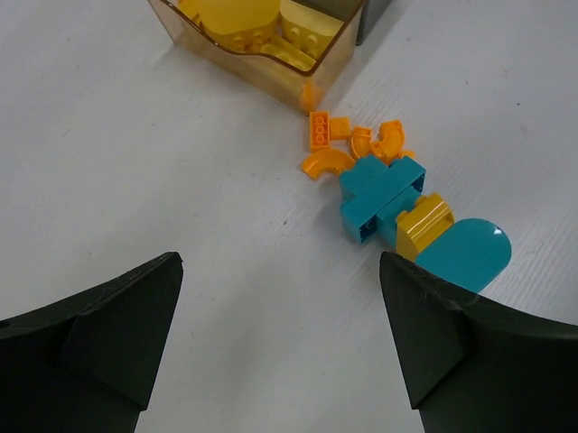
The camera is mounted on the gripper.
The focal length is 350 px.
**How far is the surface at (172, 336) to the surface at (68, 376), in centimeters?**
Best guess: 20.4 centimeters.

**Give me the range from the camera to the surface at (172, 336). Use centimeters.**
26.8 centimeters, roughly.

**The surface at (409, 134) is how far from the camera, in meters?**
Depth: 0.290 meters.

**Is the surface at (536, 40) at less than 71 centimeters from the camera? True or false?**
True

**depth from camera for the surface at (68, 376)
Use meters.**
Around 0.076 meters.

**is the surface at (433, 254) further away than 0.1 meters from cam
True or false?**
True

